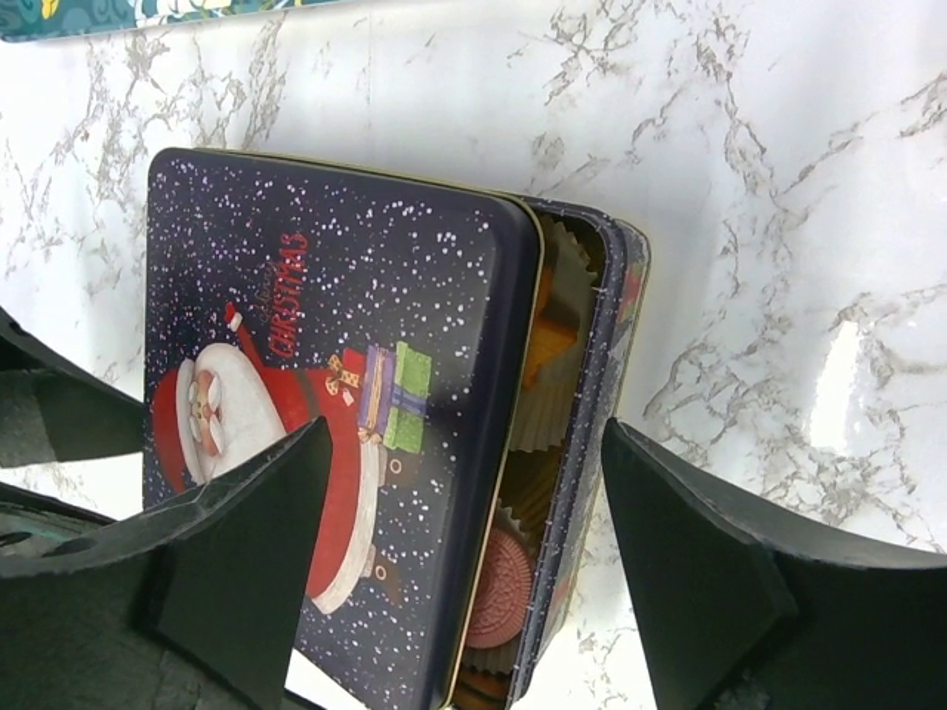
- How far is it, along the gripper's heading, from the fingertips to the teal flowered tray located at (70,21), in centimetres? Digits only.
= 26.9
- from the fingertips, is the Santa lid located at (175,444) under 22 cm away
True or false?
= True.
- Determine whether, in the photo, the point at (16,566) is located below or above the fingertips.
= Below.
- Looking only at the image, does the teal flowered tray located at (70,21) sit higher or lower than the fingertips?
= Higher.
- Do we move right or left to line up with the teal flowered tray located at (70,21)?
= left
